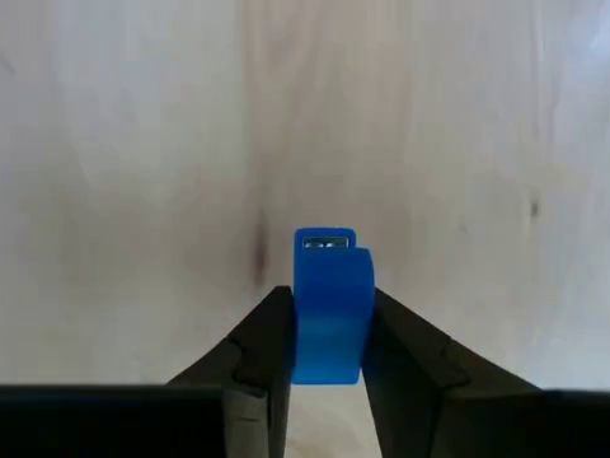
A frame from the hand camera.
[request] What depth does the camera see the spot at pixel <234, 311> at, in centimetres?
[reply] 12.7 centimetres
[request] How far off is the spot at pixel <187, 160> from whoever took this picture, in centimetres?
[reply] 11.4 centimetres
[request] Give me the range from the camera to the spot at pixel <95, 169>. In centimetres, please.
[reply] 10.9 centimetres
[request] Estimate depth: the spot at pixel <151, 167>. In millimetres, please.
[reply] 112 millimetres
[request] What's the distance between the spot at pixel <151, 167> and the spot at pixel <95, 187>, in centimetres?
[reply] 1.6 centimetres
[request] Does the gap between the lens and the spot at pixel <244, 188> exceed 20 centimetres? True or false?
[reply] False
